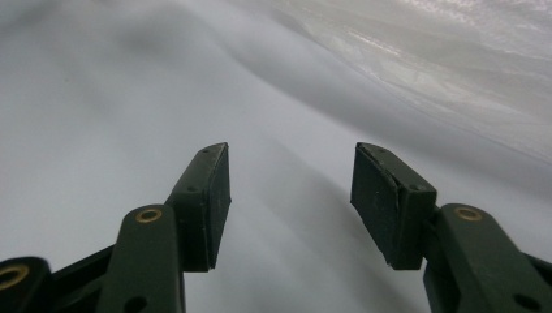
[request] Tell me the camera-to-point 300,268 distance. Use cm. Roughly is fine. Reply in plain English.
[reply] It's 12 cm away.
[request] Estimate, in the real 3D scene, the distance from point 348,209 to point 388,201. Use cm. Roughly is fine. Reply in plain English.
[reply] Roughly 5 cm.
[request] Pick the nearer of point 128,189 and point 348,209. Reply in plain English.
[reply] Point 348,209 is nearer the lens.
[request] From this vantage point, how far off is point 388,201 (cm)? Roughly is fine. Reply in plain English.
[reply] The camera is 8 cm from point 388,201.
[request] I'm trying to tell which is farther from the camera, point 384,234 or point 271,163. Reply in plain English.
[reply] Point 271,163 is the farther one.
